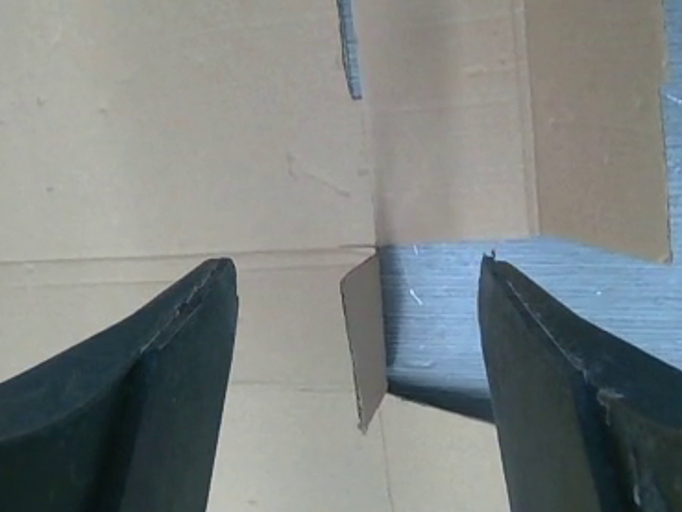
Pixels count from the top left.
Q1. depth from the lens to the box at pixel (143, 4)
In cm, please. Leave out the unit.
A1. 29.3

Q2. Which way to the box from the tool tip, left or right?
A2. left

